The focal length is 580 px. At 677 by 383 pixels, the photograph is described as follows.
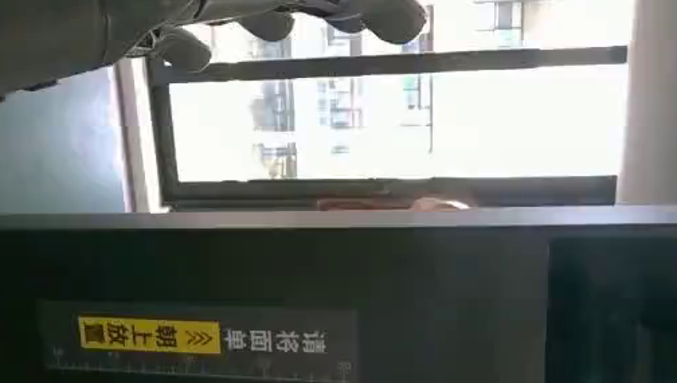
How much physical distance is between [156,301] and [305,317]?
8.7 cm

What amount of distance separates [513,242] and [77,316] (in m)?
0.250

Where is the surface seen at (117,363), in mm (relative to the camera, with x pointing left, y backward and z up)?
(131, -335, -102)

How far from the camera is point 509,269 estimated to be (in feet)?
0.968

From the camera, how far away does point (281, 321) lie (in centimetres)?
31.6

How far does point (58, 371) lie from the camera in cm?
34.1

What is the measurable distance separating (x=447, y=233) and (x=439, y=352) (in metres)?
0.063

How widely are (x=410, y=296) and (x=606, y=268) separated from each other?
94mm

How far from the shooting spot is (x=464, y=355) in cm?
30.5

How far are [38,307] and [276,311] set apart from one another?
14.9cm

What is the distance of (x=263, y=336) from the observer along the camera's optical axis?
0.319 meters

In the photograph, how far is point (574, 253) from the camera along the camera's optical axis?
0.290 metres

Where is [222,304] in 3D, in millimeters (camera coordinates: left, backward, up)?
(65, -320, -63)

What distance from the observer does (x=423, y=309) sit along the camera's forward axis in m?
0.304

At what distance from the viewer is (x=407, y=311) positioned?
0.305m

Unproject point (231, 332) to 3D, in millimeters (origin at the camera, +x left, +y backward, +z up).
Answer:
(60, -321, -79)

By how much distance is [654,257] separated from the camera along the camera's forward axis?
287 mm
